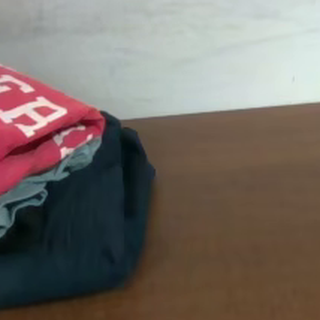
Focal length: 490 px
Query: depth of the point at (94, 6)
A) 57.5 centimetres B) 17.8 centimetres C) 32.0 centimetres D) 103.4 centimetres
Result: A)
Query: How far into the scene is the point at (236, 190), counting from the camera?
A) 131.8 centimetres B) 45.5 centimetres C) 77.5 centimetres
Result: B)
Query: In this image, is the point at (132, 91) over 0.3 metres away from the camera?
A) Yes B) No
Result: A)
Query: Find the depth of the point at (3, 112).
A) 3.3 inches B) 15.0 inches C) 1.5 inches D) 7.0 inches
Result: B)
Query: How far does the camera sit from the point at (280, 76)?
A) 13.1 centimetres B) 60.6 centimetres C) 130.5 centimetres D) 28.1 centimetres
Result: B)
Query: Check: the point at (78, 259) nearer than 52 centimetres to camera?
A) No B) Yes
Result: B)
